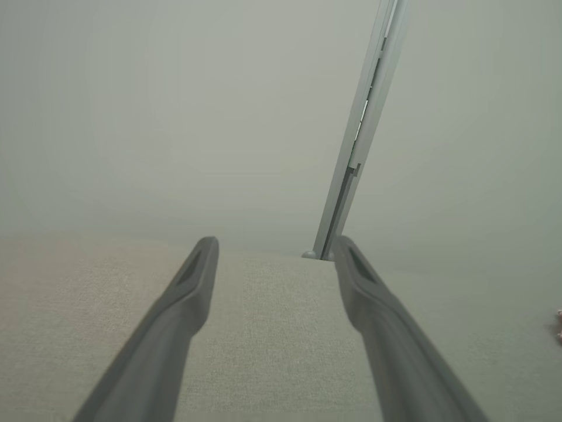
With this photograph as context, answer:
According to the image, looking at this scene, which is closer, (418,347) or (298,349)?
(418,347)

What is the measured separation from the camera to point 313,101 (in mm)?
588

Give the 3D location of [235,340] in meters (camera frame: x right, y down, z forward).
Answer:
(-0.046, 0.128, 0.288)

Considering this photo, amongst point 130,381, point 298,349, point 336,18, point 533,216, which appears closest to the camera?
point 130,381

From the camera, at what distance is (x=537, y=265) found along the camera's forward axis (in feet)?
2.787

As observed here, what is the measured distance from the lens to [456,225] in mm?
774

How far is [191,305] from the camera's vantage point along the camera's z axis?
0.083 m

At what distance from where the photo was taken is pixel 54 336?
25.4 cm

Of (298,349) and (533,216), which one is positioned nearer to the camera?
(298,349)

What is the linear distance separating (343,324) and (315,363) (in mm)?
72

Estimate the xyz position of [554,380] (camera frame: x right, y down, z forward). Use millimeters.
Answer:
(311, 193, 318)

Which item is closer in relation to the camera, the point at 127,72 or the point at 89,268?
the point at 89,268

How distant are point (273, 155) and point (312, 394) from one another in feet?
1.572

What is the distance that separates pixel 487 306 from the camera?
44.7 centimetres

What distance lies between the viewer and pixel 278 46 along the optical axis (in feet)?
1.764

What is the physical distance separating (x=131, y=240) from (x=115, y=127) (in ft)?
0.895

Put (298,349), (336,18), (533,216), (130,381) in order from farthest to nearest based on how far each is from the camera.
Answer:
(533,216)
(336,18)
(298,349)
(130,381)

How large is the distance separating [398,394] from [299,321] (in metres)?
0.282

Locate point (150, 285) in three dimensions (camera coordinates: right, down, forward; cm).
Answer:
(-15.5, 8.9, 34.3)

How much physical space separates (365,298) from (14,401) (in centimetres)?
27.0

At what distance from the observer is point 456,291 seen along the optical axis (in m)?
0.483

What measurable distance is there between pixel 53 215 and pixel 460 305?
2.670 ft

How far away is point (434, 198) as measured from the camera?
0.737 m
